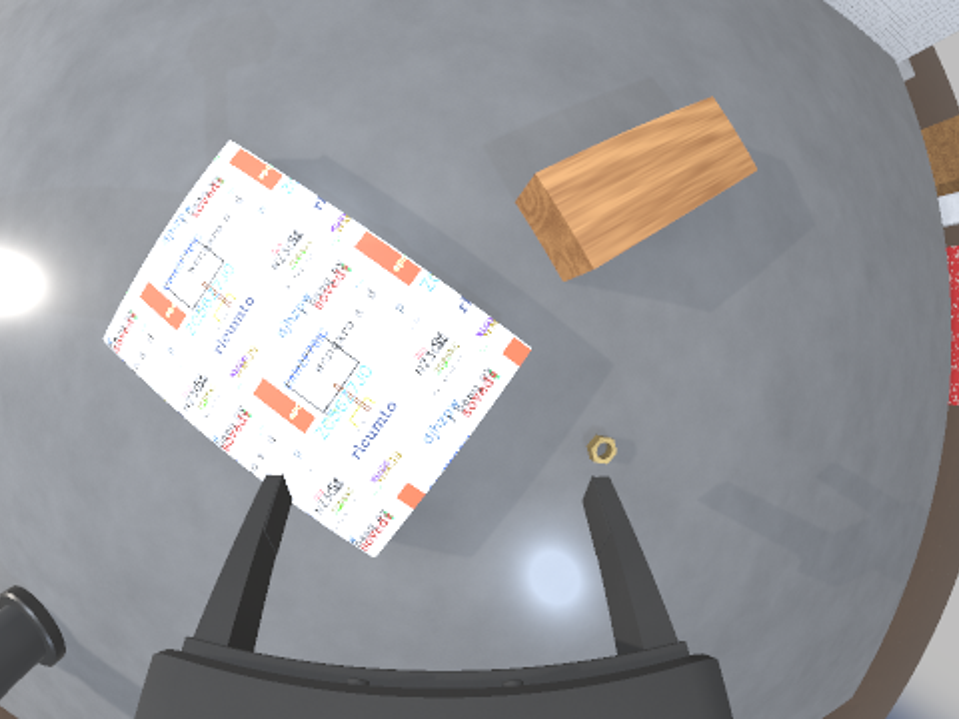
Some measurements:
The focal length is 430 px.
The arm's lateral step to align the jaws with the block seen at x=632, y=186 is 0.105 m right.
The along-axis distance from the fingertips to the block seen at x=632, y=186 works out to 0.133 m.
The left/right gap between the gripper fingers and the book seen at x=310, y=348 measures 0.067 m left.
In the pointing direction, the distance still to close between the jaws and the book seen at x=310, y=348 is 0.092 m.
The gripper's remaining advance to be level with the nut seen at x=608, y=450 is 0.086 m.
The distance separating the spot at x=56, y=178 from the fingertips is 0.373 m.
